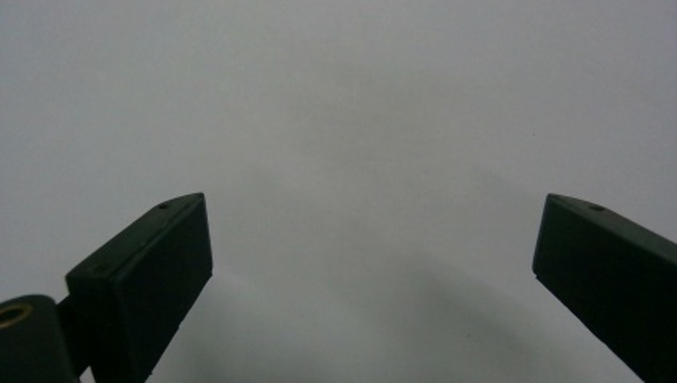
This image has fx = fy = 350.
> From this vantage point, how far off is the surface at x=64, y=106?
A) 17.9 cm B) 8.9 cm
A
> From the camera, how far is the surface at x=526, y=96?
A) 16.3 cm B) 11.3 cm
A
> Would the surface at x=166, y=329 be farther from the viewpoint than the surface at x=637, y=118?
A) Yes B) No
B
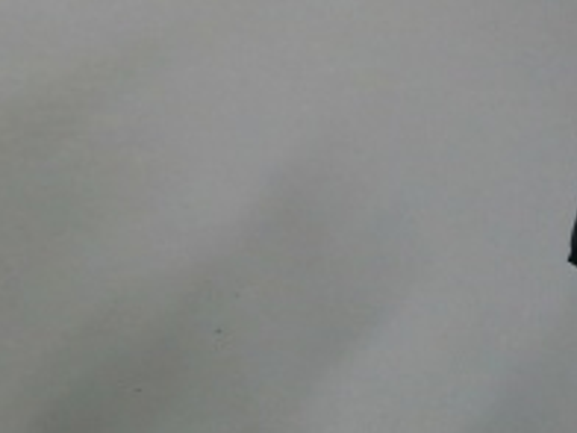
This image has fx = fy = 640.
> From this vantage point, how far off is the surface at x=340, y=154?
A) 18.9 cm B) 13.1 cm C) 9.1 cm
A
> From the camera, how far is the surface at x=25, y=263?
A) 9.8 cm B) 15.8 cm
B
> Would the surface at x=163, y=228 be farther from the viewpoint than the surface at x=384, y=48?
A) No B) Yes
A
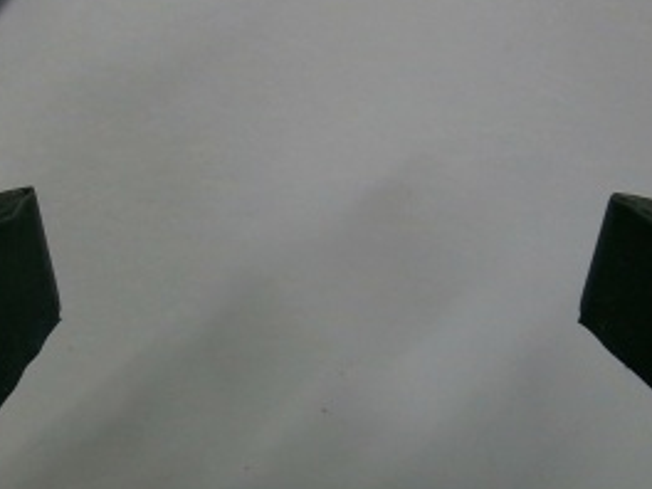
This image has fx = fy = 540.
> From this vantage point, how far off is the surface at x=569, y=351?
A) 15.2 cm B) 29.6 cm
A
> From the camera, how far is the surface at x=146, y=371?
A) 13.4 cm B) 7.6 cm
A
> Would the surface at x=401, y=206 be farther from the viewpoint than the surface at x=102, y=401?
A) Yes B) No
A
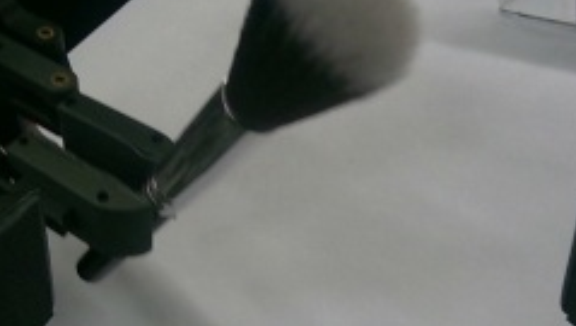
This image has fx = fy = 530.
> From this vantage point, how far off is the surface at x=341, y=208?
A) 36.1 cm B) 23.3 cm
B
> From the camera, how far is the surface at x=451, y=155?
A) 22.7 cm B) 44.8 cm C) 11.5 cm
A
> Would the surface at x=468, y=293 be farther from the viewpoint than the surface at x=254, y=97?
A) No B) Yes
B
